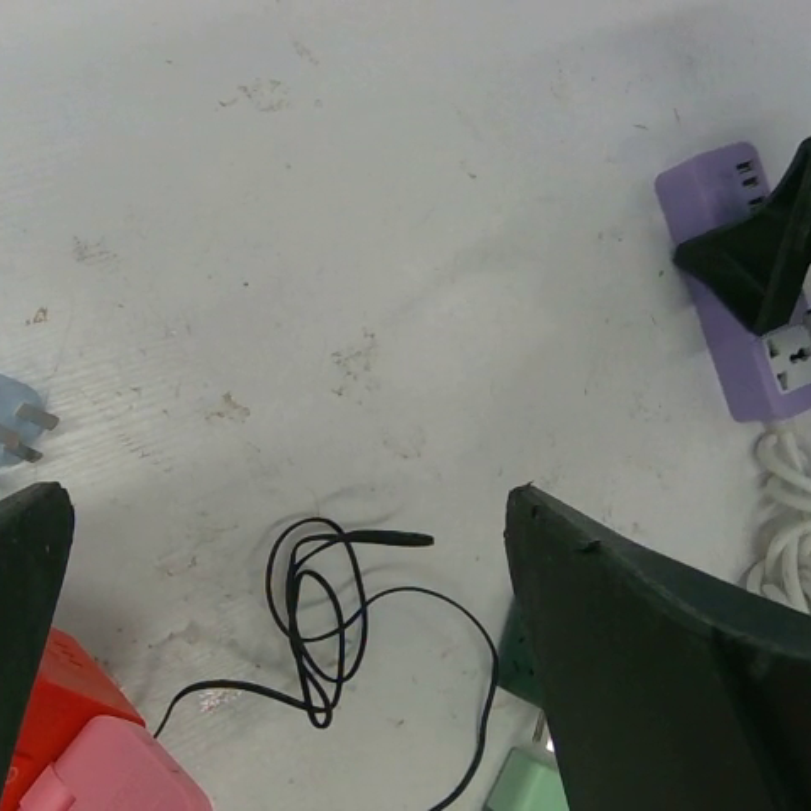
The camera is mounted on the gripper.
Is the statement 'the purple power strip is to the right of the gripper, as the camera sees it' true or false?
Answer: True.
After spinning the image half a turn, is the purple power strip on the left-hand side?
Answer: Yes.
